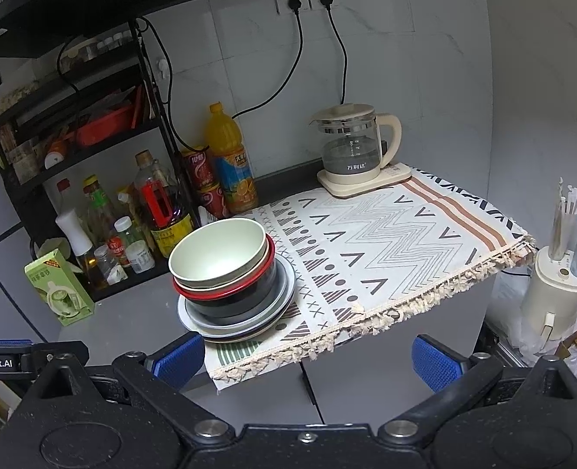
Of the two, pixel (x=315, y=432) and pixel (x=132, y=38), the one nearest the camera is pixel (x=315, y=432).
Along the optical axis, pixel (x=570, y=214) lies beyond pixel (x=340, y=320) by 184 millimeters.
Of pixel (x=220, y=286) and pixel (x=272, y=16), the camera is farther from pixel (x=272, y=16).
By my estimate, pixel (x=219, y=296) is 406 millimeters from the camera.
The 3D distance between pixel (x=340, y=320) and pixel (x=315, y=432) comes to 423 millimeters.
